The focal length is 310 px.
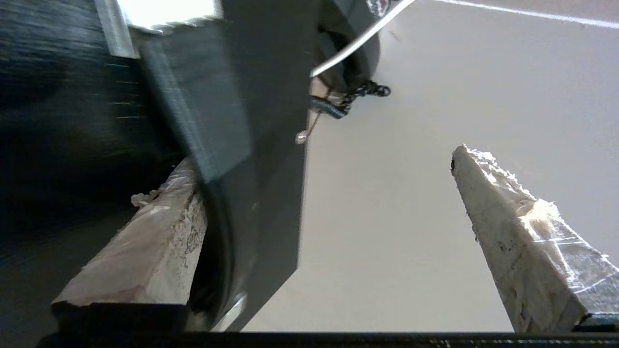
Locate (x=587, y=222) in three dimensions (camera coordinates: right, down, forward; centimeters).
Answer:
(31.0, 5.1, 34.5)

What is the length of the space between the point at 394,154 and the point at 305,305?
254mm

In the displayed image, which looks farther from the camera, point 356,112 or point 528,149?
point 356,112

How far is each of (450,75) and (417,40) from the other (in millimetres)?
75

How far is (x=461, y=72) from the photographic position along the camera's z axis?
42.2 centimetres

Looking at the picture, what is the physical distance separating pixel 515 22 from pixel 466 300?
0.363 metres

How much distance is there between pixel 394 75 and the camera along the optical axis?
459 millimetres

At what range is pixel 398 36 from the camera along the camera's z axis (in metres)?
0.466

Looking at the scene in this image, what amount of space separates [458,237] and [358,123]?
0.687 ft

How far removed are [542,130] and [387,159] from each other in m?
0.189

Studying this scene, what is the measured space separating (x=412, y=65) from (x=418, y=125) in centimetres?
9.0

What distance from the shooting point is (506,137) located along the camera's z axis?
1.278 feet

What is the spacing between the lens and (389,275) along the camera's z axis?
420 millimetres

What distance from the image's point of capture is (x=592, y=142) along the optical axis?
354 millimetres

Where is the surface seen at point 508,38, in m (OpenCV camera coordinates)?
(0.259, -0.181, 0.406)

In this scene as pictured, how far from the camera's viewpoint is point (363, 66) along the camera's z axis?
41.3cm

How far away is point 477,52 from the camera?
418 millimetres

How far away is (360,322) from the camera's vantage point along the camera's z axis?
426mm

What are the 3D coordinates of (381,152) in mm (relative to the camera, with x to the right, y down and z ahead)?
(102, -34, 450)
